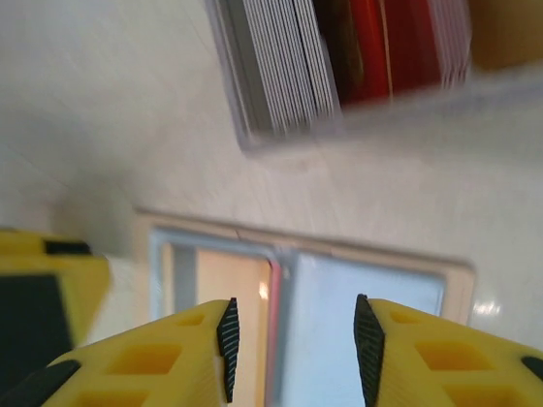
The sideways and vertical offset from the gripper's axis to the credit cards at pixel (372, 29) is 2.1 cm right and 6.3 cm up.
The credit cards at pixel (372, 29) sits 10.3 cm from the camera.
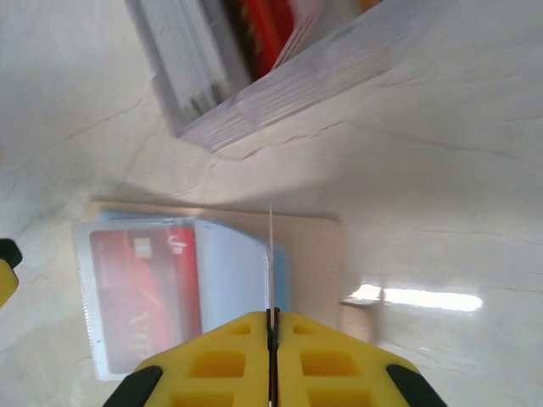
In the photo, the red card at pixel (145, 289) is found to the left of the gripper.
